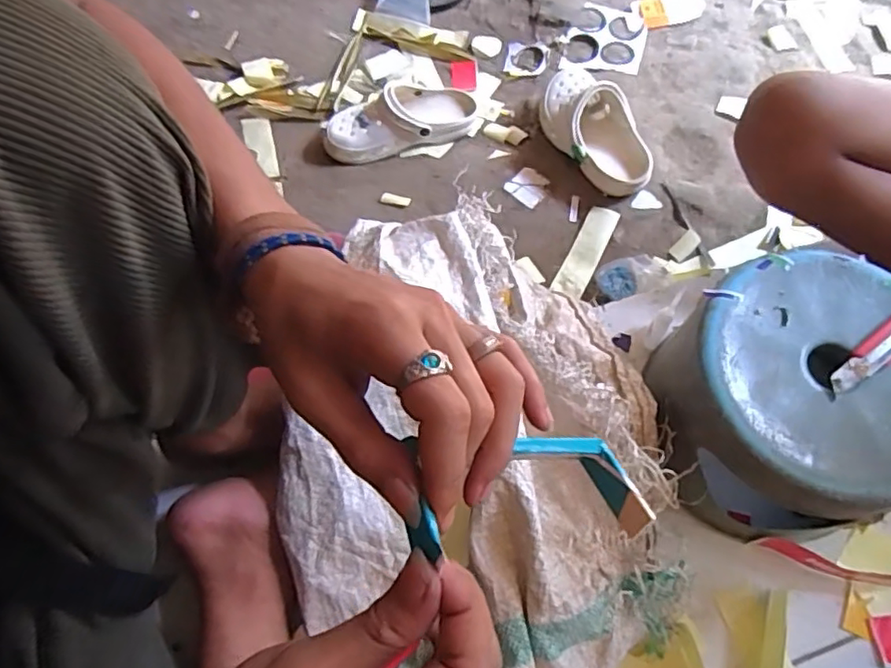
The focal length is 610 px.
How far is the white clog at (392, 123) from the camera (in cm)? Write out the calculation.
Edge pixels: (322, 137), (475, 99)
Actual size ≈ 25.1 cm
Size in pixels = √((475 - 322)² + (137 - 99)²) = 158 px
Depth = focal length × actual size / size in pixels = 610 × 25.1 / 158 = 96.9 cm
